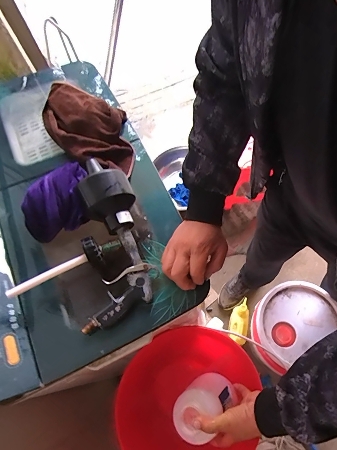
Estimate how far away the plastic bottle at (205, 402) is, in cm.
58.7
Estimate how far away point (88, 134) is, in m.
0.615
